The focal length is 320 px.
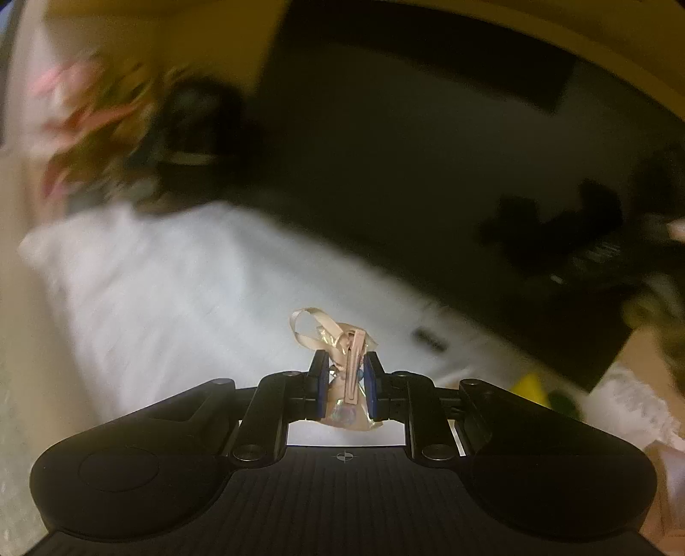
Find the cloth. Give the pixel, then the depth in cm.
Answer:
(171,278), 42.6 cm

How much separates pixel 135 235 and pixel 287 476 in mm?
547

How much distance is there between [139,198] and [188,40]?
0.587 m

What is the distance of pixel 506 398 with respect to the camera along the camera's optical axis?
3.04 inches

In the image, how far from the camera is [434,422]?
7.2 centimetres

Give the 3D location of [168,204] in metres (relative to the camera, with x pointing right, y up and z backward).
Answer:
(-0.363, 0.159, -0.575)

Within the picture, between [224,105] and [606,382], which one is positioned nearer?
[606,382]

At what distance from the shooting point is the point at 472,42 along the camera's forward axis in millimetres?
334

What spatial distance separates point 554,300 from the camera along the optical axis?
36.7cm

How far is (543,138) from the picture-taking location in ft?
1.071

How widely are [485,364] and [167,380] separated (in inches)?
16.52

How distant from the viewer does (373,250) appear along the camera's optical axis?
501 mm

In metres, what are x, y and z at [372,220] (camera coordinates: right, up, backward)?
(0.044, 0.094, -0.488)

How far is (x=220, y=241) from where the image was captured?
0.489m

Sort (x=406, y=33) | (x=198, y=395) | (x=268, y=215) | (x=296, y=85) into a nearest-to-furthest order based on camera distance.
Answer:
(x=198, y=395), (x=406, y=33), (x=296, y=85), (x=268, y=215)

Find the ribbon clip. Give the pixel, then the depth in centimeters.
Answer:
(349,364), 13.0 centimeters

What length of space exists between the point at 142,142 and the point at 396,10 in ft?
2.027

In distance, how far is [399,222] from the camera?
1.526ft
